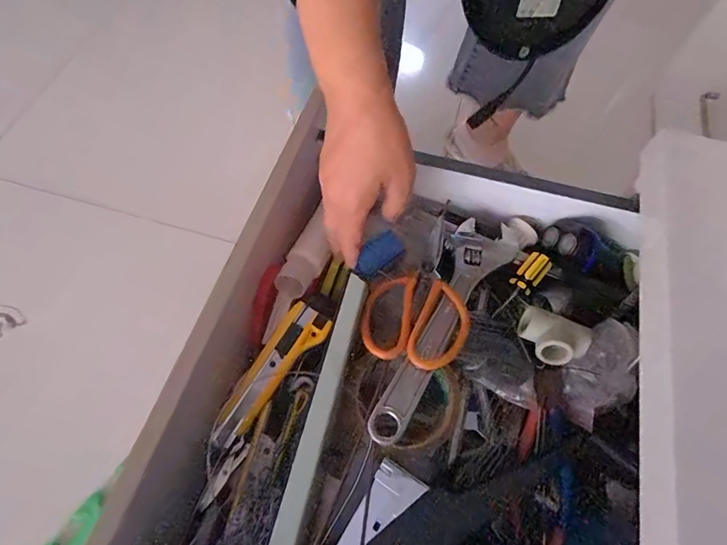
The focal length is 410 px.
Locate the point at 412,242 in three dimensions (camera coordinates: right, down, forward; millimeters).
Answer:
(49, -30, 415)

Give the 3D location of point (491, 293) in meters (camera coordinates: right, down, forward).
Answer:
(0.125, 0.021, 0.405)

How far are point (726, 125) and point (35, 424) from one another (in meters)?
1.08

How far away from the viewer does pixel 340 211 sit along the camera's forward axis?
1.070 feet

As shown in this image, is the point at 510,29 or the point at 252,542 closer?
the point at 252,542

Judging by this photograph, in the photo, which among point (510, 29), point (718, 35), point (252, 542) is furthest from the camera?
point (718, 35)

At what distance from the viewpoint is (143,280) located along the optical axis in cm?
68.0

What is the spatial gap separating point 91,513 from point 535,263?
58.8 centimetres

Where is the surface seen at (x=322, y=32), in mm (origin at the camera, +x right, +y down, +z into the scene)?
(-26, -153, 263)

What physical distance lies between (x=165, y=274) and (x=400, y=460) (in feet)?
1.79

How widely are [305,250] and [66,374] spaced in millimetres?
501

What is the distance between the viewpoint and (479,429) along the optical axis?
0.37 m

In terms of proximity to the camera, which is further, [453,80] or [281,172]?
[453,80]

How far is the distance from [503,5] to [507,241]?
0.20m

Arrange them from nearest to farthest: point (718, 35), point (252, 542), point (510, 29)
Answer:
point (252, 542), point (510, 29), point (718, 35)

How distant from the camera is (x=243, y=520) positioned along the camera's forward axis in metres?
0.33

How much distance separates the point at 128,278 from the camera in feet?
2.19

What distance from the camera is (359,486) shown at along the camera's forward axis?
321 millimetres

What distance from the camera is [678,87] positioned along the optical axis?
2.234 feet

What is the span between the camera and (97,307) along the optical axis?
0.65 meters

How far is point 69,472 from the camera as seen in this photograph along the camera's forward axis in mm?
644

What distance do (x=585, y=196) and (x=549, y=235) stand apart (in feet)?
0.16
